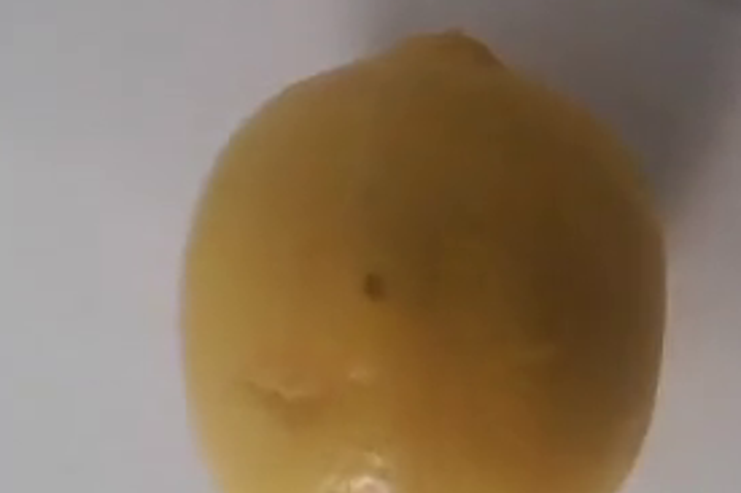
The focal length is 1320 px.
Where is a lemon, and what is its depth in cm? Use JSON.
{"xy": [424, 319], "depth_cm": 13.4}
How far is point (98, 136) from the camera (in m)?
0.205
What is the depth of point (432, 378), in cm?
13.4
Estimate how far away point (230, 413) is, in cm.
14.3
